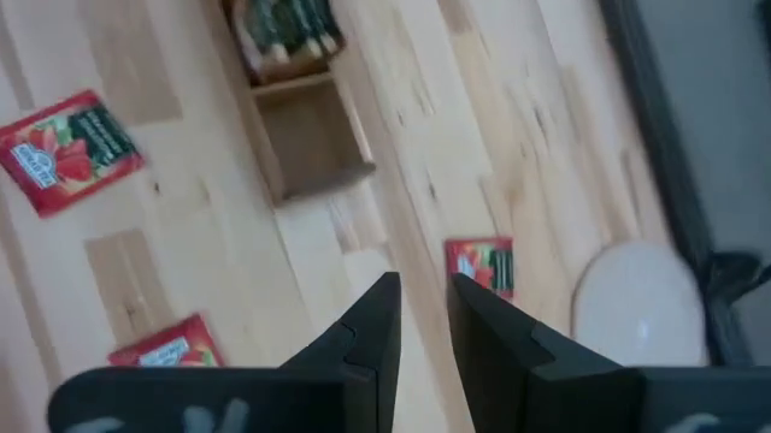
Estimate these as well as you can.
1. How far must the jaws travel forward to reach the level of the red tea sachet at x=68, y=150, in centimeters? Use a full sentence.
Moving straight along its axis, the tool tip reaches the level of the red tea sachet at x=68, y=150 after 17.7 cm.
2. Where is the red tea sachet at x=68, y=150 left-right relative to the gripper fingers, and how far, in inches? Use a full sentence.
The TCP must translate sideways to align with the red tea sachet at x=68, y=150, by 9.3 in left.
